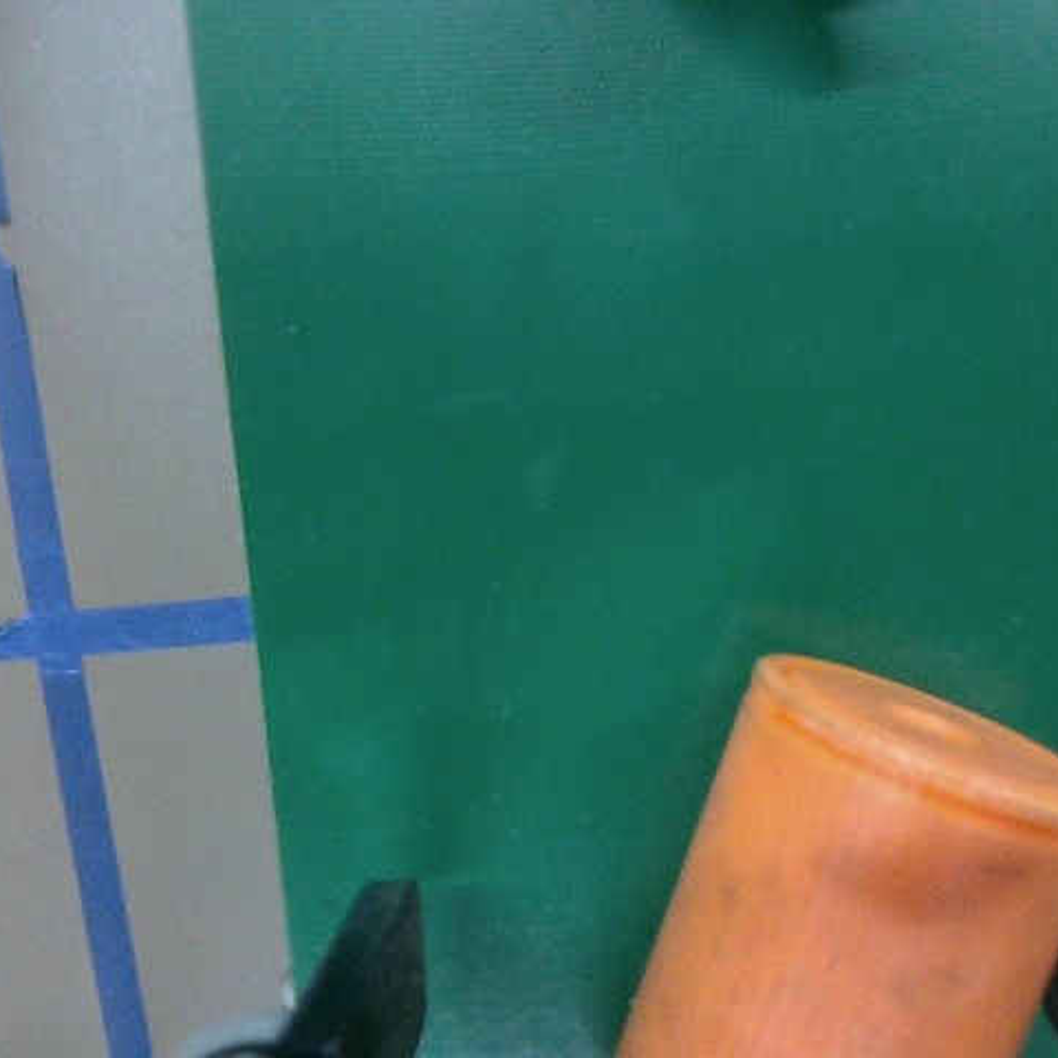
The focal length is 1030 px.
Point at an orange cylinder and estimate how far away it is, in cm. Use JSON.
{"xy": [893, 858], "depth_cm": 11.9}
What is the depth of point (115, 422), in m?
0.218
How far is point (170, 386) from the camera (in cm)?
21.7
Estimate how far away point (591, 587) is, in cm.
14.7
